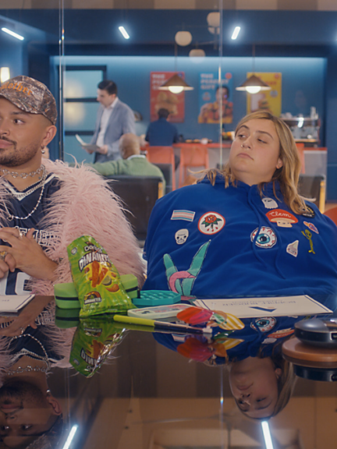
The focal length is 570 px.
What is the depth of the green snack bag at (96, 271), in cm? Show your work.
Opposite edges: (89, 235), (104, 313)
Real size ≈ 17.5 cm
Size in pixels = sqrt((104 - 89)^2 + (313 - 235)^2) = 79 px
Distance from the camera = focal length * real size / size in pixels = 570 * 17.5 / 79 = 126.3 cm
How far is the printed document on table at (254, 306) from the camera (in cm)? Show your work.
Opposite edges: (197, 306), (318, 301)
Real size ≈ 27.4 cm
Size in pixels = sqrt((318 - 197)^2 + (306 - 301)^2) = 121 px
Distance from the camera = focal length * real size / size in pixels = 570 * 27.4 / 121 = 129.1 cm
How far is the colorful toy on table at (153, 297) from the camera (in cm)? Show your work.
Opposite edges: (131, 300), (180, 295)
Real size ≈ 11.5 cm
Size in pixels = sqrt((180 - 131)^2 + (300 - 295)^2) = 49 px
Distance from the camera = focal length * real size / size in pixels = 570 * 11.5 / 49 = 133.8 cm
